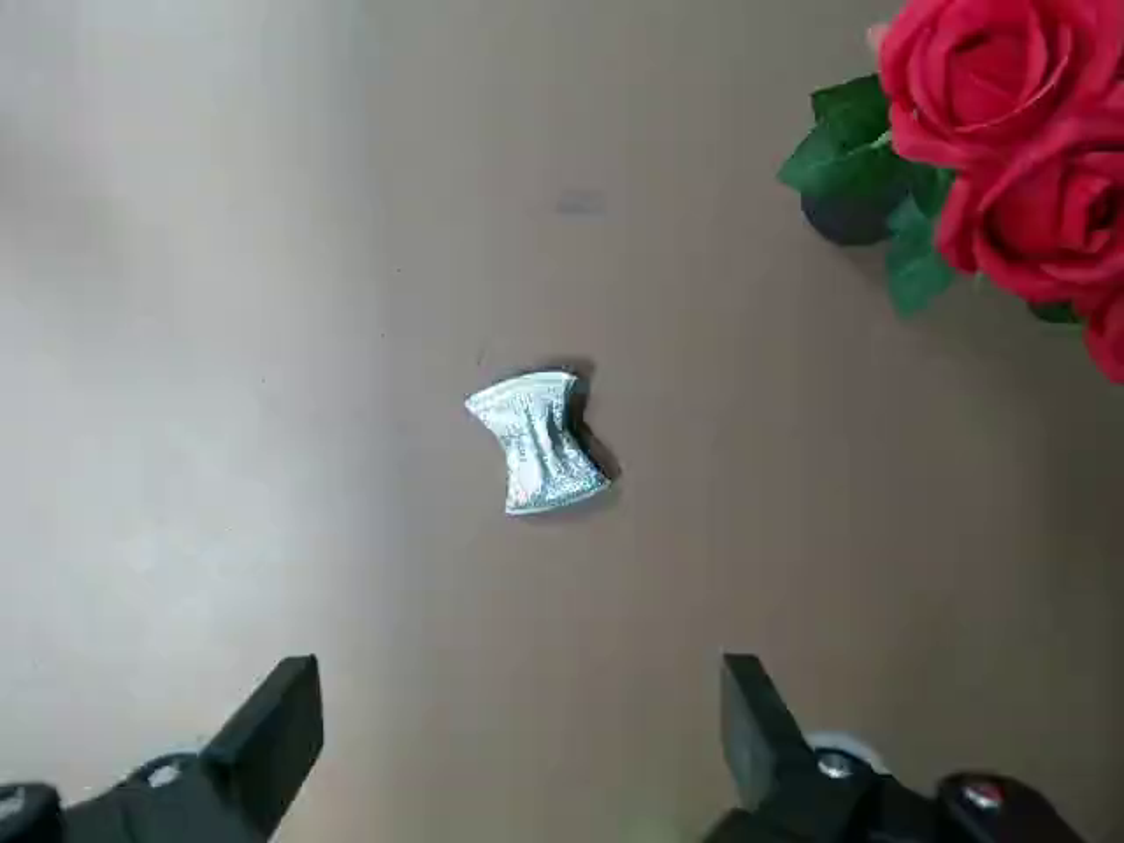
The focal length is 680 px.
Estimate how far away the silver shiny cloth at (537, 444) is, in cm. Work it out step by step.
Real size ≈ 11.5 cm
Edge pixels: (517, 378), (556, 506)
Size in the image = √((556 - 517)² + (506 - 378)²) = 134 px
Depth = focal length × real size / size in the image = 680 × 11.5 / 134 = 58.4 cm
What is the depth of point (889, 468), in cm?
58.8
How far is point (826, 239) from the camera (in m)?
0.560
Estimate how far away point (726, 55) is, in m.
0.538
